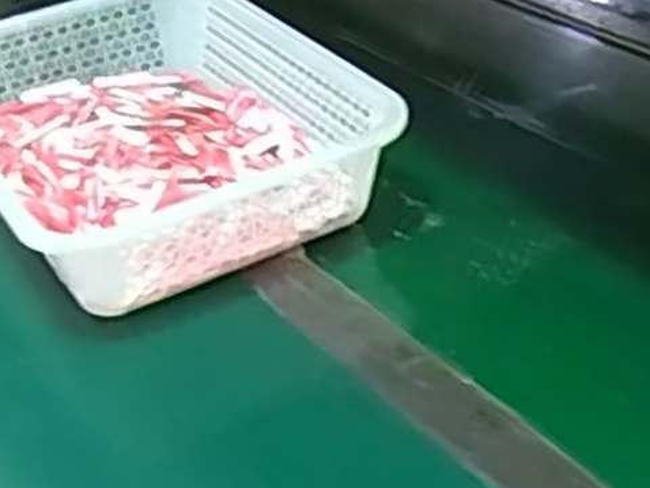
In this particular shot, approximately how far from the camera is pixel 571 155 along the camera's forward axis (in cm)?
83.3

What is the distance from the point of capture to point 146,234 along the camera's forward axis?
2.135ft

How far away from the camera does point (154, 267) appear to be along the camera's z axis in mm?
667

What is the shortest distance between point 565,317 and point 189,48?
0.445 meters

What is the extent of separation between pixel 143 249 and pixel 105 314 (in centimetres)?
6.0

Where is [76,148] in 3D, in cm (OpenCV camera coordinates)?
(-18.6, -7.1, 80.4)

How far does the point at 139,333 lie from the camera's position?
0.687m

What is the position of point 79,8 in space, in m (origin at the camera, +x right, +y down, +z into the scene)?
(-0.210, -0.201, 0.917)

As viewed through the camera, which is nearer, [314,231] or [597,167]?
[314,231]

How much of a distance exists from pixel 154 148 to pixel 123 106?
0.087 m

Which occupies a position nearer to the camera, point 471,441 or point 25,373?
point 471,441

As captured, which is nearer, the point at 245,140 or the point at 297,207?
the point at 297,207

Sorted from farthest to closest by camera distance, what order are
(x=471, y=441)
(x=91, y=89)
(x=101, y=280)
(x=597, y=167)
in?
(x=91, y=89) → (x=597, y=167) → (x=101, y=280) → (x=471, y=441)

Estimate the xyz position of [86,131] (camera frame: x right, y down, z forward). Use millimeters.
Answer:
(-185, -87, 830)

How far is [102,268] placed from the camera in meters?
0.655

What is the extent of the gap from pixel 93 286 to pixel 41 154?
18.7 centimetres

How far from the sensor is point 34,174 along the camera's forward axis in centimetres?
78.9

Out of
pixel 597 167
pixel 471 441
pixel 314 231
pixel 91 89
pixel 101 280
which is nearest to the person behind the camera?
pixel 471 441

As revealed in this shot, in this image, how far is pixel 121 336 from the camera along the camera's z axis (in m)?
0.686

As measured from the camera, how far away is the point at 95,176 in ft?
2.527

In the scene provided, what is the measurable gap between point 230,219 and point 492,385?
0.615 ft

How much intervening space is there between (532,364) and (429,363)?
5.9 cm

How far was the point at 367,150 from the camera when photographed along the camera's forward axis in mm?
707
